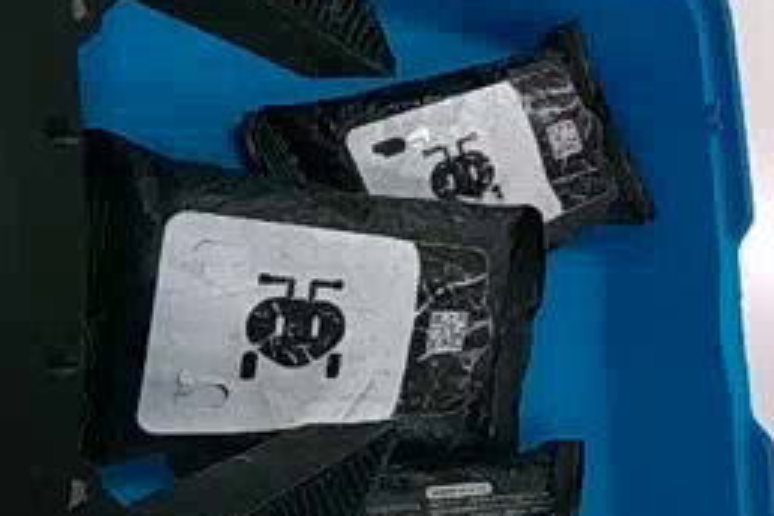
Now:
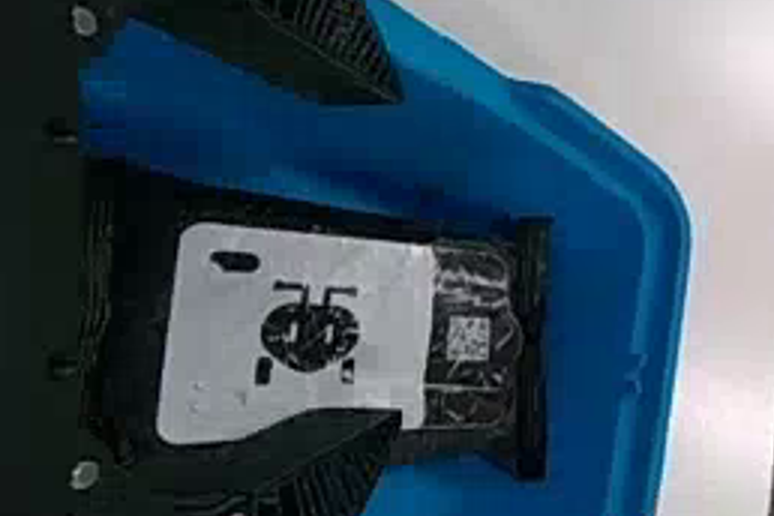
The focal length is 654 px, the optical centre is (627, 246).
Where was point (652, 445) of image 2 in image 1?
[739, 165]
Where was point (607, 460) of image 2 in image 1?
[710, 182]
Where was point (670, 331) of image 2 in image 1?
[732, 81]
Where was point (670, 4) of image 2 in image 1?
out of view
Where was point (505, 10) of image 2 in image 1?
out of view
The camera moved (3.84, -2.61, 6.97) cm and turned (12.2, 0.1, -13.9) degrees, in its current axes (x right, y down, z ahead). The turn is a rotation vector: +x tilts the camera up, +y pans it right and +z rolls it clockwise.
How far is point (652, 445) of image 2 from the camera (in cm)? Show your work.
In image 1: (739, 165)
Lens distortion: small
With the camera's turn undone = (739, 165) rotated by (-12.2, -0.1, 13.9) degrees = (737, 333)
Shift in y = 333 - 445 = -112 px
Pixels from centre = 333 - 246 = 87 px
Depth = (focal length · move down - pixels from centre · move ahead) / shift = (654 · (-2.61) - 87 · 6.97) / (-112) = (-1706.94 - 606.39) / (-112) = -2313.33 / (-112) = 20.7 cm
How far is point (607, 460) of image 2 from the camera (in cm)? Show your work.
In image 1: (710, 182)
Lens distortion: small
With the camera's turn undone = (710, 182) rotated by (-12.2, -0.1, 13.9) degrees = (705, 342)
Shift in y = 342 - 460 = -118 px
Pixels from centre = 342 - 246 = 96 px
Depth = (focal length · move down - pixels from centre · move ahead) / shift = (654 · (-2.61) - 96 · 6.97) / (-118) = (-1706.94 - 669.12) / (-118) = -2376.06 / (-118) = 20.1 cm
